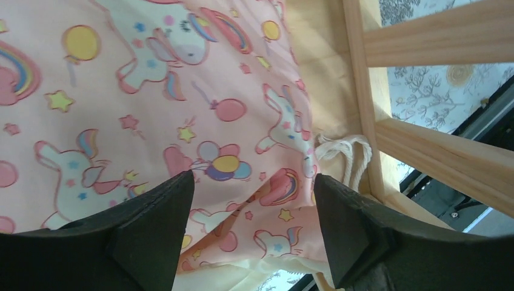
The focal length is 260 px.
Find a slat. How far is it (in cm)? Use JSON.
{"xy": [468, 163], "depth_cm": 13.4}
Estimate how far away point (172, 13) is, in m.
0.124
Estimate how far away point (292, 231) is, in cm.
17.5
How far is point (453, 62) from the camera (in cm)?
12.7
